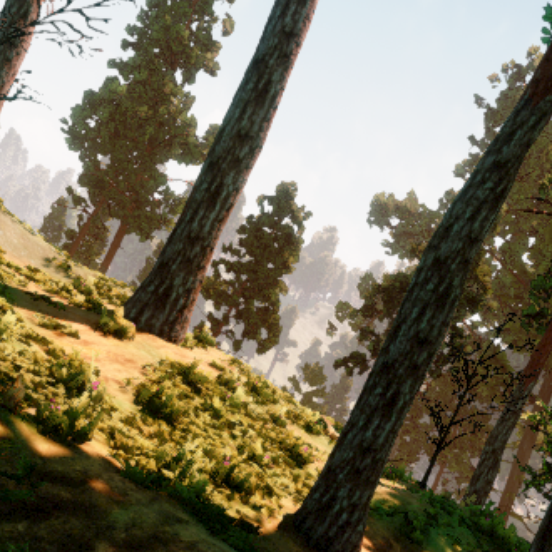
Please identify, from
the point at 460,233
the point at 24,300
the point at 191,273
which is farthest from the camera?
the point at 191,273

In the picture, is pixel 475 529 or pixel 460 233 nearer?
pixel 460 233

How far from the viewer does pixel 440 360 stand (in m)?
38.5

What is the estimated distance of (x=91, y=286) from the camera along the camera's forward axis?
13.1 m

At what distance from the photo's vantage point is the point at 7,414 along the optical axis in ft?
13.6

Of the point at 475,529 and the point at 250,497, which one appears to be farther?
the point at 475,529

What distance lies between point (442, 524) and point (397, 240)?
188 ft

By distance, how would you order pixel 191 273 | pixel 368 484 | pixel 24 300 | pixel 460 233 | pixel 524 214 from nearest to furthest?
pixel 368 484
pixel 460 233
pixel 24 300
pixel 191 273
pixel 524 214

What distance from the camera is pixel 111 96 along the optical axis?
46.6 meters

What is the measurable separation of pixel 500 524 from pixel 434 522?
1.78 m

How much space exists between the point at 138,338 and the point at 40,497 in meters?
7.16

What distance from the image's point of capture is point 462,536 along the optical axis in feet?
29.3

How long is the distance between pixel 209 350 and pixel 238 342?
2677 centimetres

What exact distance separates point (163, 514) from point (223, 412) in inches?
190

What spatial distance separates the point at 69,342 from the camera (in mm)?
8306

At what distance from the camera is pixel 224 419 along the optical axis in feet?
28.3

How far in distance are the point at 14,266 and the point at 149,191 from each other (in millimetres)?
43980

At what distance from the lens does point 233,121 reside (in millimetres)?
12125

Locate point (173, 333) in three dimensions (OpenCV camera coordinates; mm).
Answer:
(-2248, 1283, 11577)

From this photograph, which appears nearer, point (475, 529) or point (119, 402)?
point (119, 402)

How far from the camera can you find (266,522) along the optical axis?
235 inches

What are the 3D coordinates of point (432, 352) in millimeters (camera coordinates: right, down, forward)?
(1867, 925, 6381)

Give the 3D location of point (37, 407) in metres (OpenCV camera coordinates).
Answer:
(-2.05, 1.14, 4.52)
